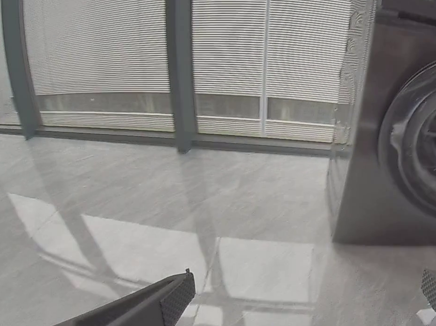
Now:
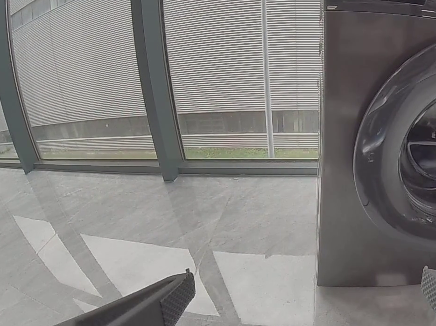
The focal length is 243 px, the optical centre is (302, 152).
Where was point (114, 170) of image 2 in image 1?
[124, 140]
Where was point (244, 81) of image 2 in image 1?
[264, 65]
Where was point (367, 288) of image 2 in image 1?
[370, 248]
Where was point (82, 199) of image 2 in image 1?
[94, 165]
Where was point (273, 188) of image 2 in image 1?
[283, 164]
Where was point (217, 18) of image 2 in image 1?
[245, 5]
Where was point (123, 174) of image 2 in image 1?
[133, 144]
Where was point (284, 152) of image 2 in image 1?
[293, 133]
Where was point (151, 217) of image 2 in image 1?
[170, 184]
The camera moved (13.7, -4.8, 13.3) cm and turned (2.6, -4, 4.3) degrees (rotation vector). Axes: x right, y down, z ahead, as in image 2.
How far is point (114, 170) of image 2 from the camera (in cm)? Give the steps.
Same point in image 1: (124, 140)
Lens distortion: too large to triangulate
Estimated depth ≈ 130.8 cm
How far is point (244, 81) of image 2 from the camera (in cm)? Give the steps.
Same point in image 1: (264, 65)
Lens distortion: small
Without the rotation = (264, 65) rotated by (-2.6, 4, -4.3) degrees = (276, 80)
Parallax in x = 276 − 244 = 32 px
Pixels from centre = 276 − 302 = -26 px
Depth = (focal length × move right − pixels from centre × move ahead) / parallax = (243 × 13.7 − (-26) × 13.3) / 32 = (3329.1 − (-345.8)) / 32 = 3674.9 / 32 = 114.8 cm
